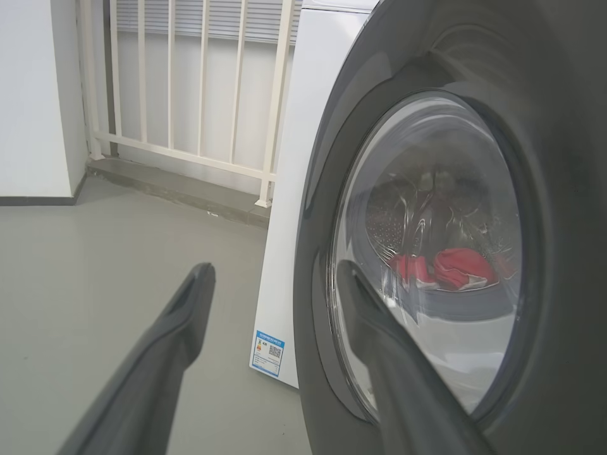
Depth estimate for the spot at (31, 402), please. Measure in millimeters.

About 521 millimeters

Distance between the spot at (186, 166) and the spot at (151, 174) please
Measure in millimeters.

About 190 millimeters

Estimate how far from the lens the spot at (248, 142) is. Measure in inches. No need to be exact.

About 49 inches

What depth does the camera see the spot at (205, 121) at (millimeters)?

About 1257 millimeters

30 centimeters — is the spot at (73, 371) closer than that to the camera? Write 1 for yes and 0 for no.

0

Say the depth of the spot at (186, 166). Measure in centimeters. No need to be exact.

About 143 centimeters

